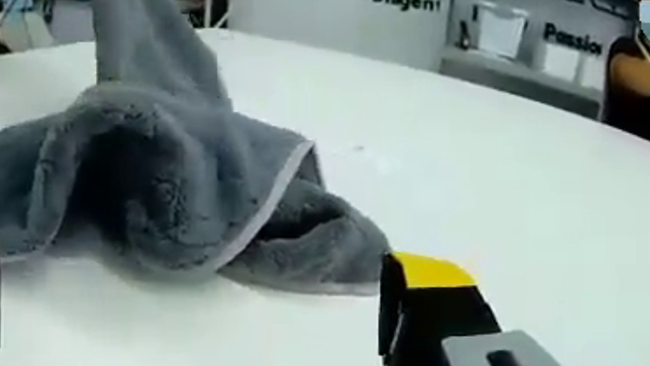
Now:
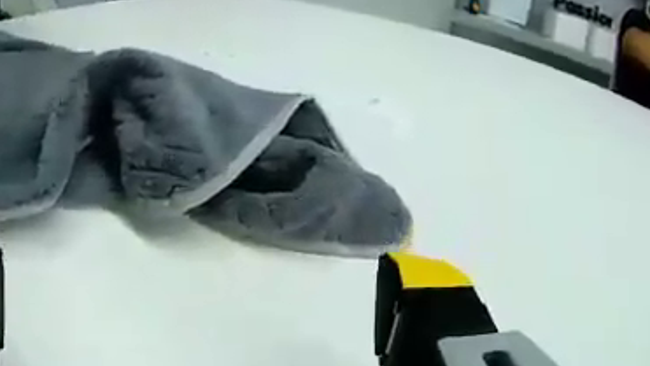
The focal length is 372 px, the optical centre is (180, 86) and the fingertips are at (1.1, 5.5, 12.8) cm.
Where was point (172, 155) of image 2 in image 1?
[173, 199]
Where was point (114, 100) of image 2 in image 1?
[113, 140]
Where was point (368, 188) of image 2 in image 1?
[361, 234]
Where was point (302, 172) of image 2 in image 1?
[302, 216]
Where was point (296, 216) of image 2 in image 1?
[296, 263]
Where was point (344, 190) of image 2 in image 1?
[339, 237]
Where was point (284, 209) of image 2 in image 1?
[286, 256]
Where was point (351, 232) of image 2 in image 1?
[346, 276]
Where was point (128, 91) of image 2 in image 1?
[127, 131]
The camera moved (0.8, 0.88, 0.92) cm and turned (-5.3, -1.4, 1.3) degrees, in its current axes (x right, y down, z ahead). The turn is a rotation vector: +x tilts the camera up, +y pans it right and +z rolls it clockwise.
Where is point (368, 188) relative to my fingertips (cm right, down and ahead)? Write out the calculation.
Match in image 1: (361, 234)
Lens distortion: too large to triangulate
Depth ≈ 18.2 cm
Right of the camera ≈ 10.4 cm
Down from the camera ≈ 5.6 cm
Offset = (right, down, depth) − fingertips = (10.4, 5.6, 18.2) − (1.1, 5.5, 12.8) = (9.3, 0.1, 5.4) cm
Between the fingers? no
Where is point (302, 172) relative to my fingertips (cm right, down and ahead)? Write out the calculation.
Match in image 1: (302, 216)
Lens distortion: too large to triangulate
Depth ≈ 19.3 cm
Right of the camera ≈ 6.7 cm
Down from the camera ≈ 4.7 cm
Offset = (right, down, depth) − fingertips = (6.7, 4.7, 19.3) − (1.1, 5.5, 12.8) = (5.6, -0.8, 6.5) cm
Between the fingers? no
